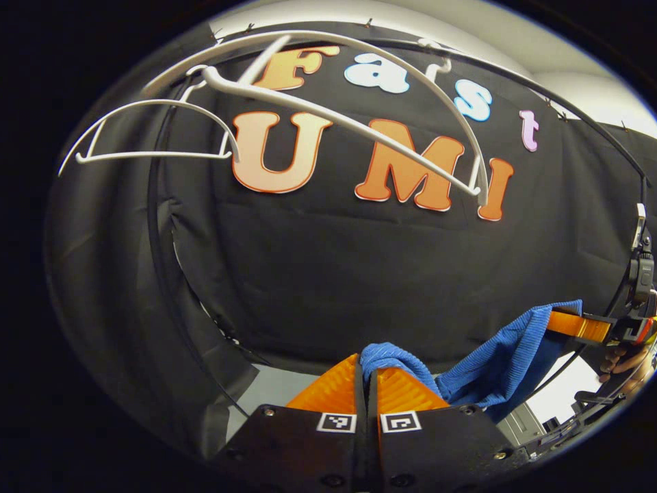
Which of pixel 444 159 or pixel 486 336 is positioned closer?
pixel 444 159

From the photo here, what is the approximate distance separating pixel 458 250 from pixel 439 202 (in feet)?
0.820

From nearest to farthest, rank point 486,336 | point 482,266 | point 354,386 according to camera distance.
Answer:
point 354,386
point 482,266
point 486,336

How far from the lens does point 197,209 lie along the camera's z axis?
69.8 cm

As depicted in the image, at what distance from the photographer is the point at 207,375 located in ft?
2.242

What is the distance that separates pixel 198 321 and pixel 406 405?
0.914 m

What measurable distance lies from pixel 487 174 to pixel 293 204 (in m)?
0.744

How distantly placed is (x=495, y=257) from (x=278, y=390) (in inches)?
50.52

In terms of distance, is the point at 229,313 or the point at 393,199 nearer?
the point at 393,199

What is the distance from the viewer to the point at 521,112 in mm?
506

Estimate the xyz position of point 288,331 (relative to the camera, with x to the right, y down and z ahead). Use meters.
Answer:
(-0.192, 0.422, 0.903)

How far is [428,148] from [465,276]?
62.8 centimetres

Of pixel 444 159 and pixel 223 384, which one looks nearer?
pixel 444 159

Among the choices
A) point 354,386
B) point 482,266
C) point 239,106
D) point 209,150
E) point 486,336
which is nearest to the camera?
point 354,386

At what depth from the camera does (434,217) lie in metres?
0.717

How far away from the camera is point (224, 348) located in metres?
0.817

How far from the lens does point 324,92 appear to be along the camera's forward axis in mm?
549

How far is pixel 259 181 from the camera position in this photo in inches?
26.20

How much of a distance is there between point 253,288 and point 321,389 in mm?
813

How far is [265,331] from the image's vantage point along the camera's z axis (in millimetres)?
915

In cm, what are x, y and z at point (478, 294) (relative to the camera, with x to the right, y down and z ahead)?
(70.8, 26.5, 84.9)

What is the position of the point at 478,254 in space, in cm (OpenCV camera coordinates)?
(63.5, 3.7, 77.3)

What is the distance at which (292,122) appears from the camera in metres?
0.589
